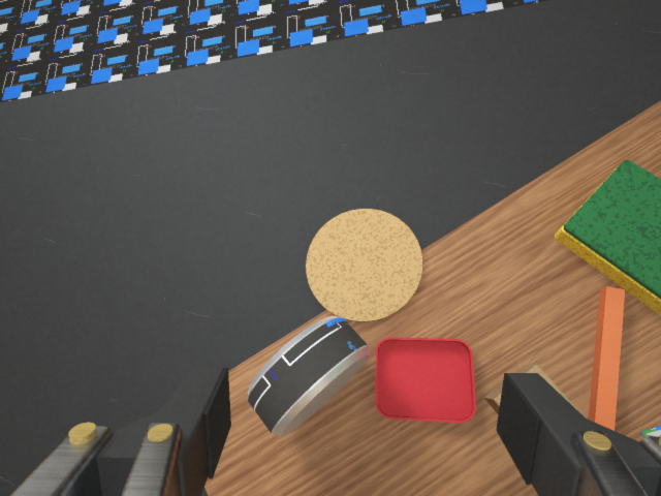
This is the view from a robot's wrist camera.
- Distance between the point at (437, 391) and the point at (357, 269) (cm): 11.0 centimetres
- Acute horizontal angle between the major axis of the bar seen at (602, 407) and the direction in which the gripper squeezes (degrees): 76°
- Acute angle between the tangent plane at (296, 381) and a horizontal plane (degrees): 2°
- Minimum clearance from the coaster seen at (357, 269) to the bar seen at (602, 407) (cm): 12.9 centimetres
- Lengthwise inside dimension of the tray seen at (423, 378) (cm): 6.7 centimetres
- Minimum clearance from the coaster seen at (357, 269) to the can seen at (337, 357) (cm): 1.6 centimetres
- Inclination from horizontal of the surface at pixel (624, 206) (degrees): 0°
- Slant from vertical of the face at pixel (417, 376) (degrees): 90°
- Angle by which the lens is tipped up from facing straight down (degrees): 21°
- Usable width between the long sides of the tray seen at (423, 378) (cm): 5.4 centimetres
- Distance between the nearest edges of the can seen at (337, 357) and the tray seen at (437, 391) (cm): 1.1 centimetres
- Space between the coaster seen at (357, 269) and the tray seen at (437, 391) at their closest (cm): 1.6 centimetres
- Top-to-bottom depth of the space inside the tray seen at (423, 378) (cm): 0.8 centimetres
